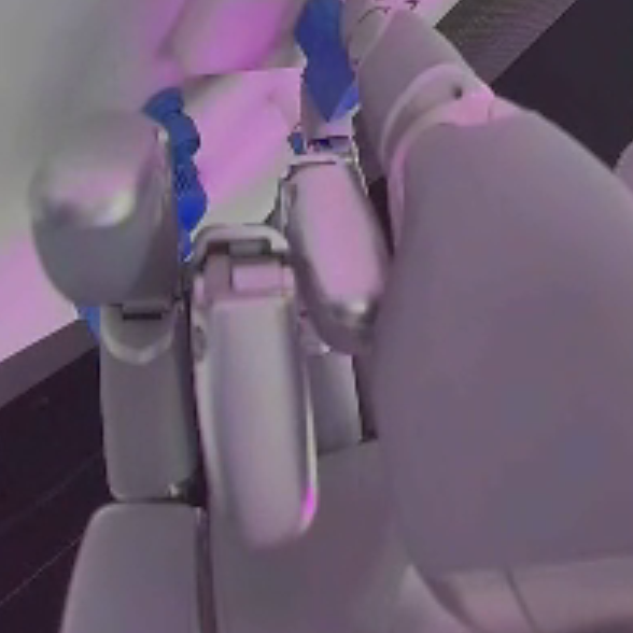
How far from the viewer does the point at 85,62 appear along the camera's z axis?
3.56 inches

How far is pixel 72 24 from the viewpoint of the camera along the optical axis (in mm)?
78

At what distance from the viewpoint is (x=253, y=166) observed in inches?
9.21

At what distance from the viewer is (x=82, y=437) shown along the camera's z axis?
0.715 m

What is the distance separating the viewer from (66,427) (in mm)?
705

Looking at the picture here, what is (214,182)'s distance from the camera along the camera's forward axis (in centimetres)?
21.3

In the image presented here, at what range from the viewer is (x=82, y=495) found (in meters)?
0.714

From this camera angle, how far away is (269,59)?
131 millimetres
